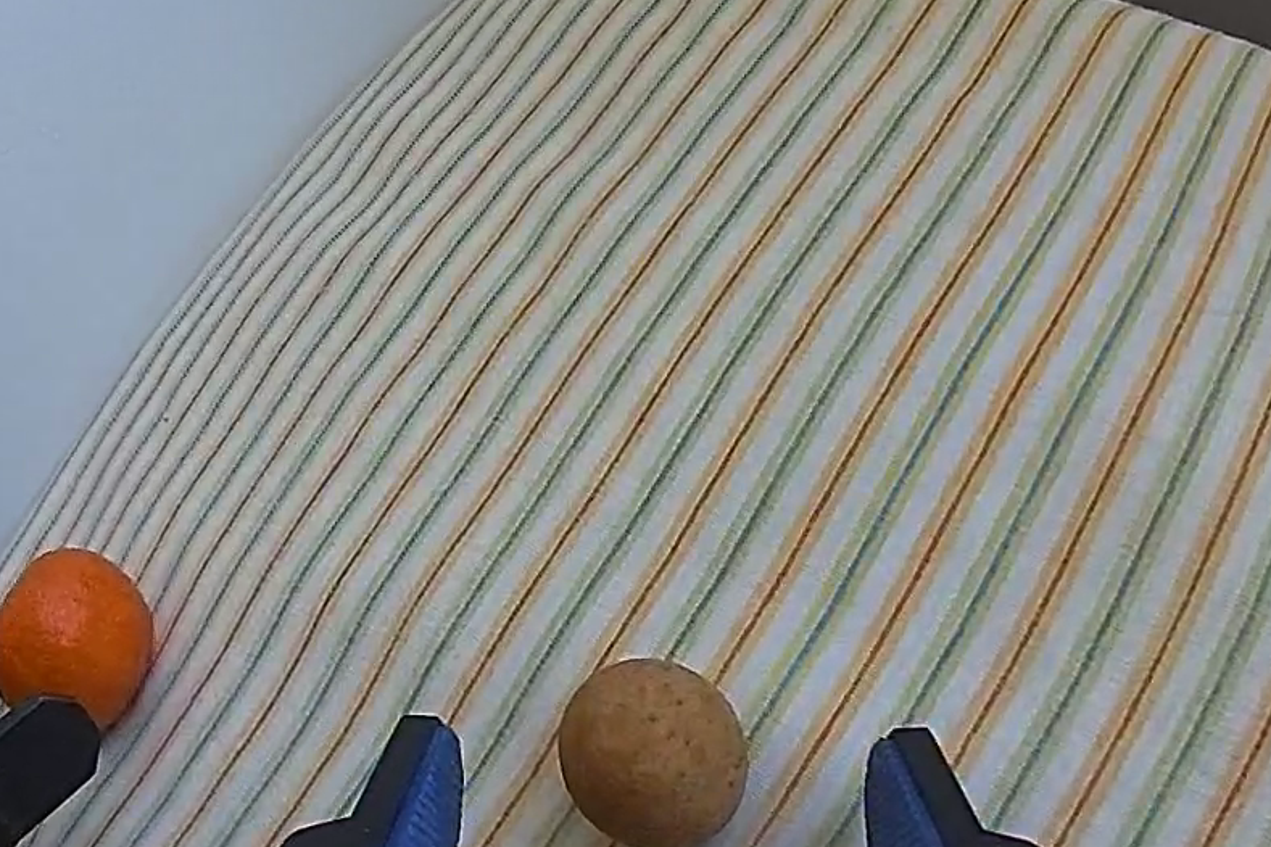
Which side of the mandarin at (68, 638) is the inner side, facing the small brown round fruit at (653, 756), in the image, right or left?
right
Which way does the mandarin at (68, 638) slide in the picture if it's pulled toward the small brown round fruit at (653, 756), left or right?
right
